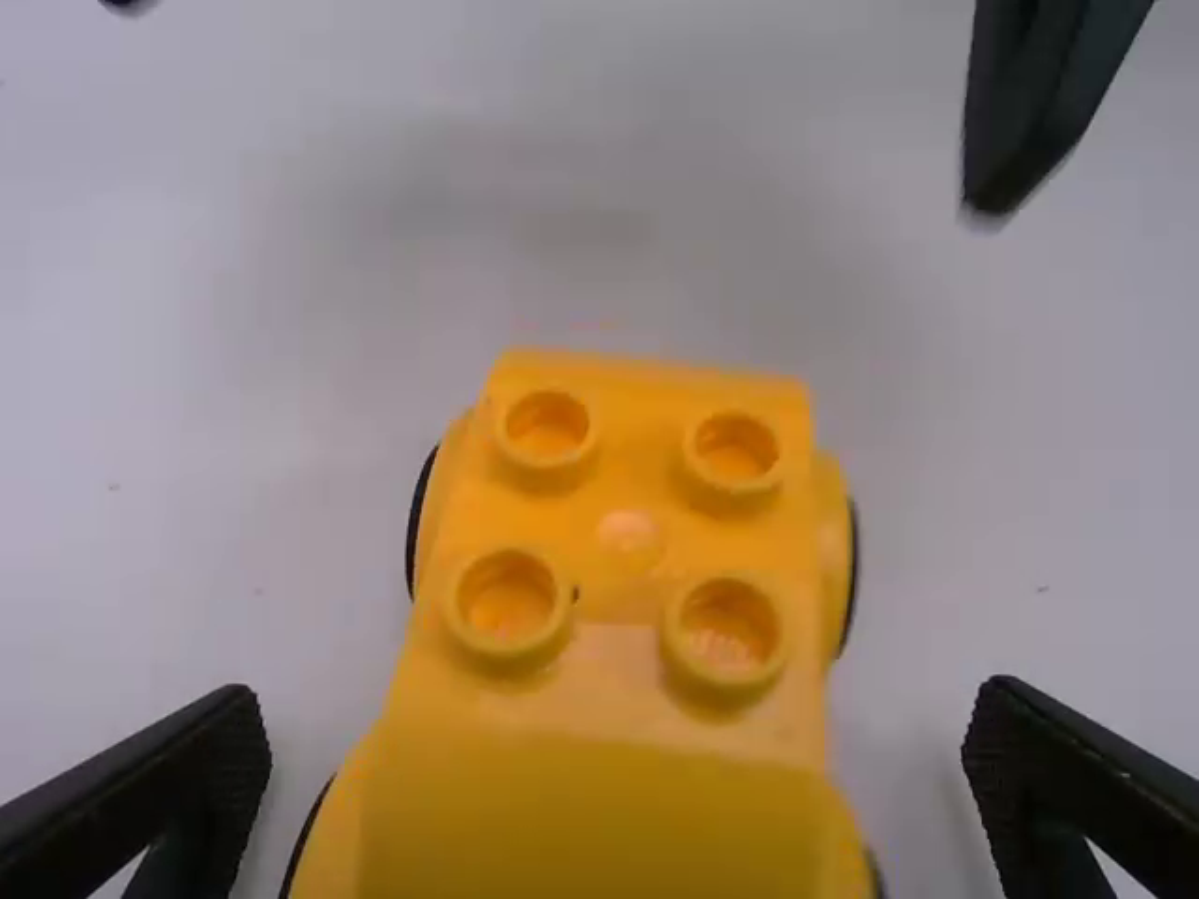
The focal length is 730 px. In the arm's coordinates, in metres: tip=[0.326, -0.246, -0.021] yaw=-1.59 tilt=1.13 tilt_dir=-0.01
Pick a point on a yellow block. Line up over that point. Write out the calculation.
Yellow block: at (602, 725)
Spot straight below the gripper: (619, 722)
Offset right in the image: about -0.001 m
Offset up in the image: about -0.010 m
Image right, in the arm's axes = (cos(yaw), sin(yaw)) = (cos(-1.59), sin(-1.59)) = (-0.019, -1.000)
Image up, in the arm's axes = (-sin(yaw), cos(yaw)) = (1.000, -0.019)
Move = offset right * image right + offset up * image up = -0.001 * (-0.019, -1.000) + (-0.010) * (1.000, -0.019) = (-0.010, 0.001) m
Target = tip + move = (0.326, -0.246) + (-0.010, 0.001) = (0.316, -0.245) m
Length of the move = sqrt((-0.010)^2 + 0.001^2) = 0.010 m
Already lined up (within 0.02 m)? 0.010 < 0.02, so yes
